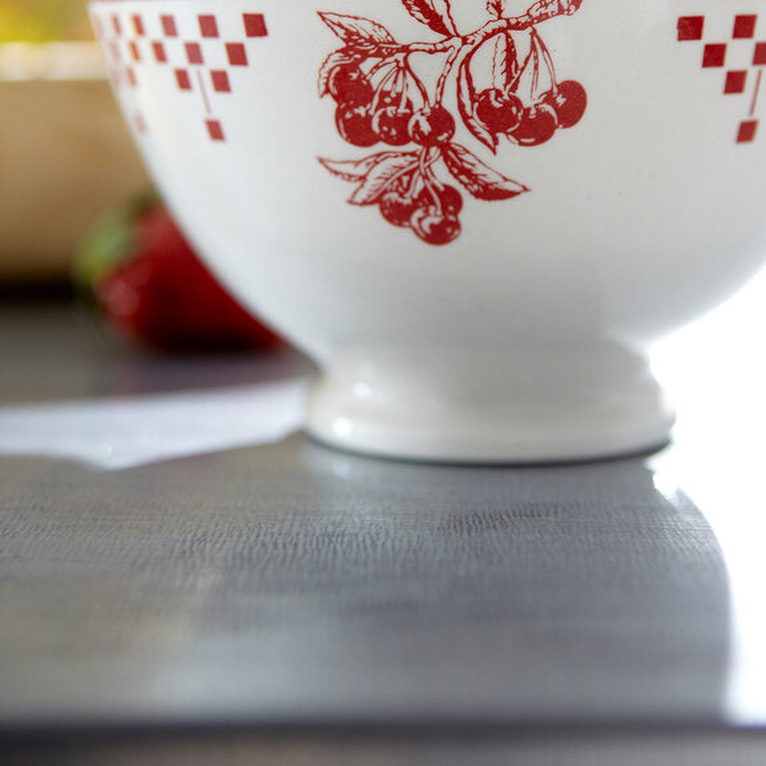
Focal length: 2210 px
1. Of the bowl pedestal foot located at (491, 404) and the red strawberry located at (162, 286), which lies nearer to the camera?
The bowl pedestal foot is nearer.
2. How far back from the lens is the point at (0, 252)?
51.1 cm, roughly.
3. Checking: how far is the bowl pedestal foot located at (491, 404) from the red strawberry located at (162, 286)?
Just about 10.8 cm.
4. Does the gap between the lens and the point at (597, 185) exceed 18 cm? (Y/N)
Y
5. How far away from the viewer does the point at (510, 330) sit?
The camera is 35.0 cm from the point at (510, 330).
